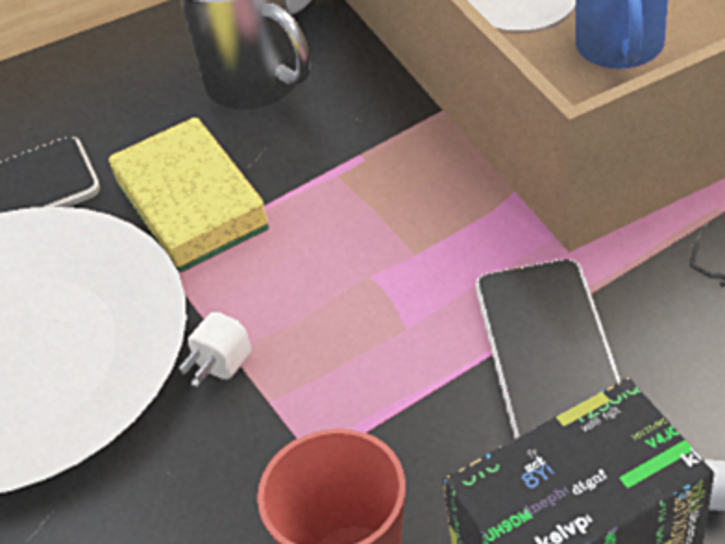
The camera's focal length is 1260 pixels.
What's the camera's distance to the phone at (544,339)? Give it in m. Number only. 0.798
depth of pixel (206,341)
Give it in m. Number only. 0.797
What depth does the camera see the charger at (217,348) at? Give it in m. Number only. 0.794
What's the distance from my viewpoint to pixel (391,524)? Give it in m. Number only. 0.638
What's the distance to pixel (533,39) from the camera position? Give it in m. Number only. 1.006
